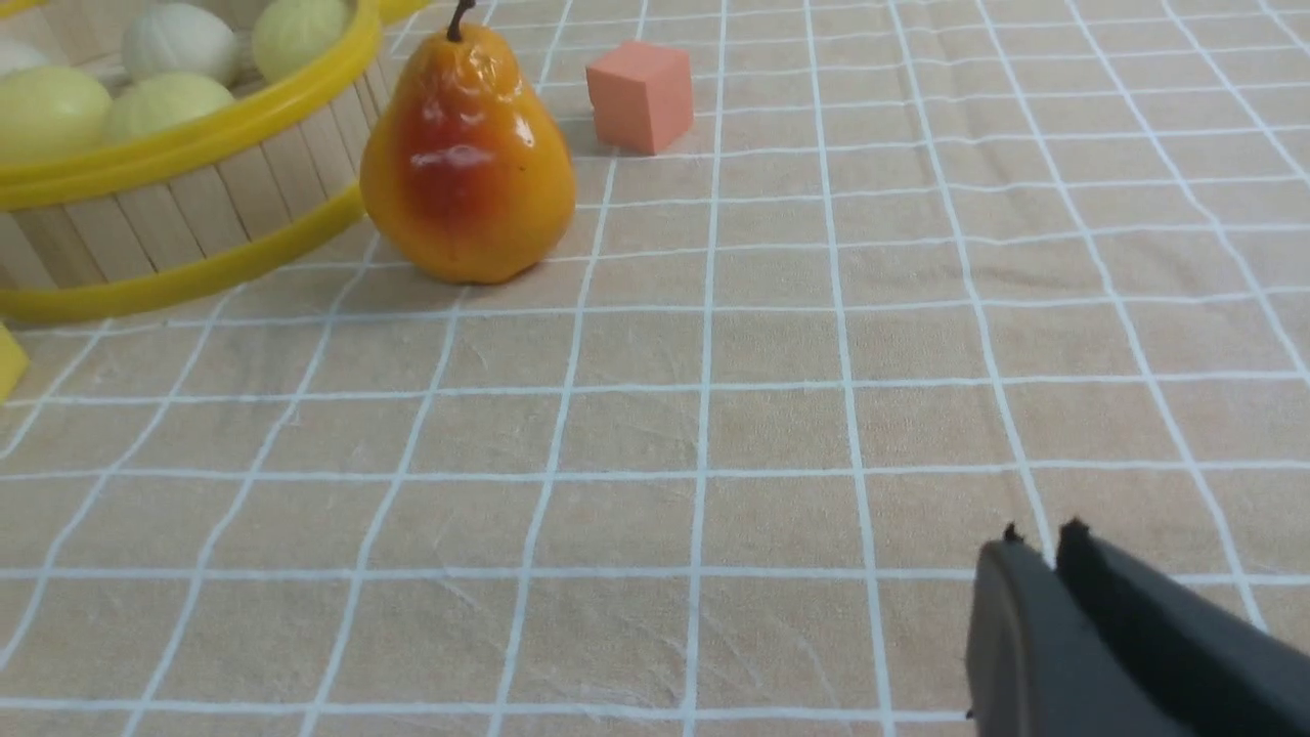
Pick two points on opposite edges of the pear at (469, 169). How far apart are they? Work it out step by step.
Real size ≈ 8.0 cm
Endpoints: (398, 80), (542, 260)
Size in the image = √((542 - 398)² + (260 - 80)²) = 231 px
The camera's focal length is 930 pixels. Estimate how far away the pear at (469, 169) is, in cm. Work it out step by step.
Depth = focal length × real size / size in the image = 930 × 8.0 / 231 = 32.2 cm
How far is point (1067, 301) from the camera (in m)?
0.299
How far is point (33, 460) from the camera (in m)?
0.330
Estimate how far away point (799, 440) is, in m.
0.277
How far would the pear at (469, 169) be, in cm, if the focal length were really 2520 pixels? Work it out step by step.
Depth = focal length × real size / size in the image = 2520 × 8.0 / 231 = 87.3 cm
